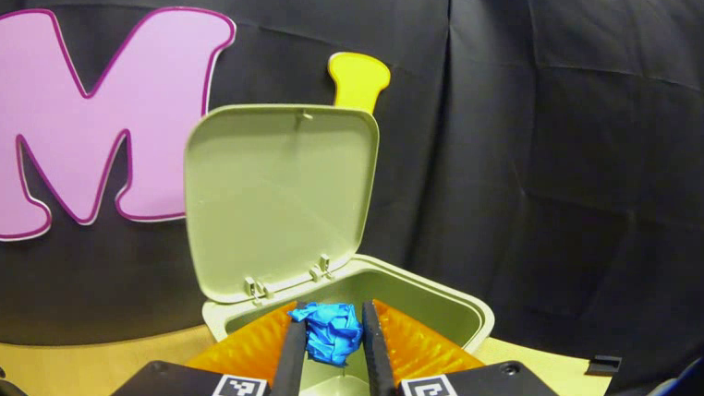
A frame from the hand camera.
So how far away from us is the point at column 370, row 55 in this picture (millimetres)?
approx. 502 mm

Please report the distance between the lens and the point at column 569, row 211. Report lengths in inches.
approx. 23.9 in

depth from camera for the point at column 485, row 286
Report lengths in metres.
approx. 0.757 m

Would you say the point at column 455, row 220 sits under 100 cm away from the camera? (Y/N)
Y

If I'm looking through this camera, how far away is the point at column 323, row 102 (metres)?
approx. 0.464 m

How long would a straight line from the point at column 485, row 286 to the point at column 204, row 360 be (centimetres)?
approx. 83.8 cm

